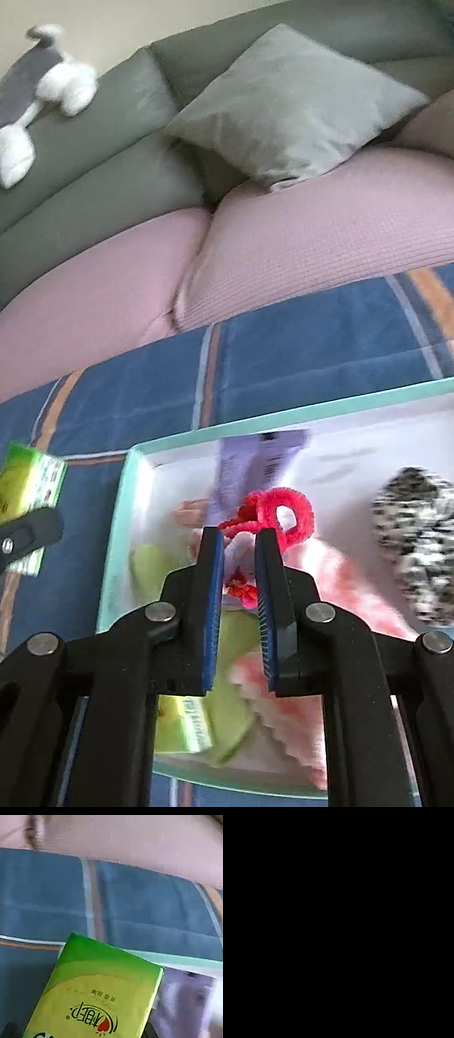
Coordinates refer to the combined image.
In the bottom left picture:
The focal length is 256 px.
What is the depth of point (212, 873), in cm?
42.5
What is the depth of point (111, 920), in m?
0.29
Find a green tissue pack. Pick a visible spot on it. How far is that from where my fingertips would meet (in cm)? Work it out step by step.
Where the fingertips would meet: at (76, 1029), depth ~ 13.1 cm
Green tissue pack: at (90, 1010), depth ~ 10.7 cm
Ahead = object depth - fingertip depth = 10.7 - 13.1 = -2.4 cm
Right of the fingertips ~ 0.6 cm
Down from the fingertips ~ -1.5 cm
Straight-line distance = sqrt(ahead**2 + right**2 + down**2) = sqrt((-2.4)**2 + 0.6**2 + (-1.5)**2) = 2.9 cm
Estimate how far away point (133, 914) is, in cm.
30.7
